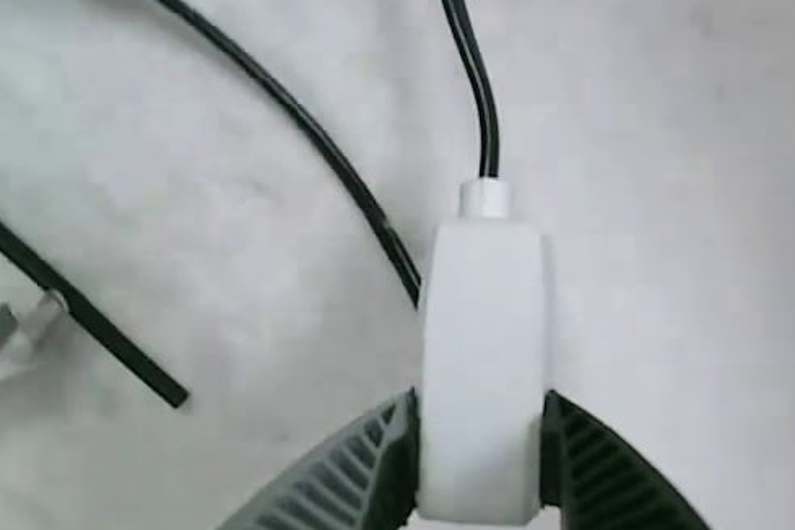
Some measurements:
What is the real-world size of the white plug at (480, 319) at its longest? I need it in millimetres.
51 mm
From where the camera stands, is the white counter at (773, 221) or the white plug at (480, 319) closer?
the white plug
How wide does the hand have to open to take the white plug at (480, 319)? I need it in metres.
0.021 m
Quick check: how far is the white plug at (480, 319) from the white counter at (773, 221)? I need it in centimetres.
7.9 cm
